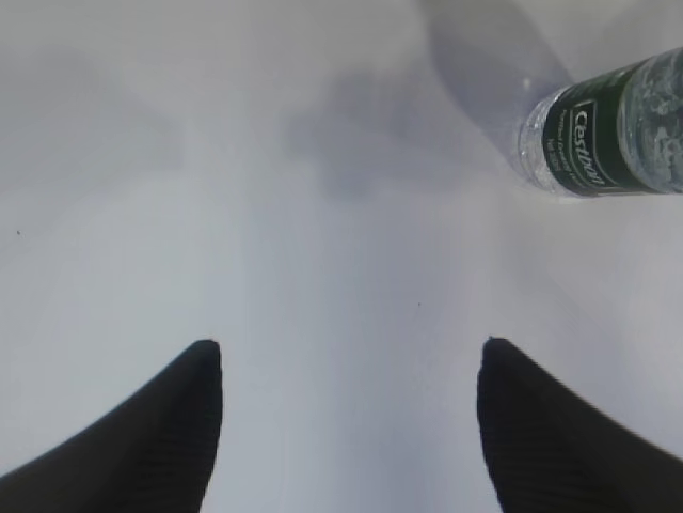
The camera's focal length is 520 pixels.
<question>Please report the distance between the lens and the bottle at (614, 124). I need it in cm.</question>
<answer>about 22 cm</answer>
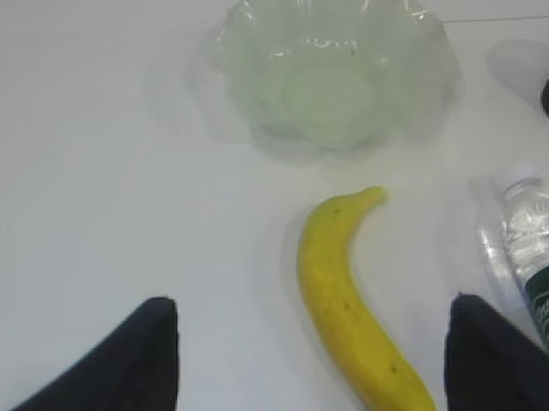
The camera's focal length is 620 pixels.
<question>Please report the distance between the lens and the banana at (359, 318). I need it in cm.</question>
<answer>about 40 cm</answer>
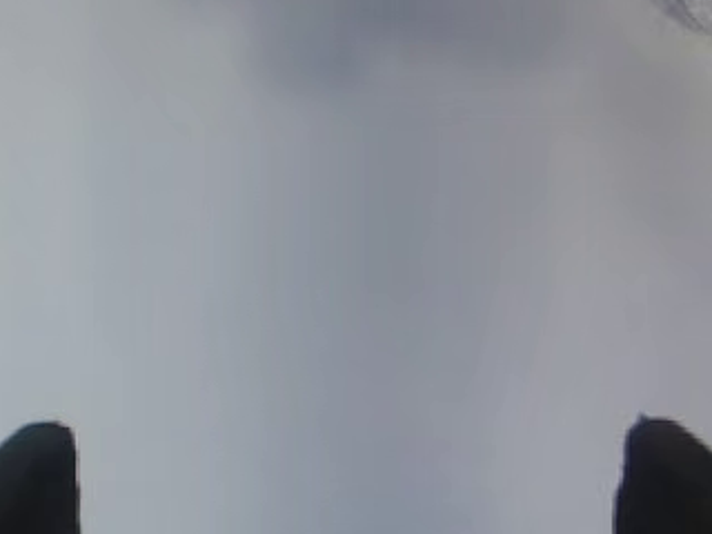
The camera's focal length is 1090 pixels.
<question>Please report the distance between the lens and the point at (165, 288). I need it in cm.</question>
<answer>about 27 cm</answer>
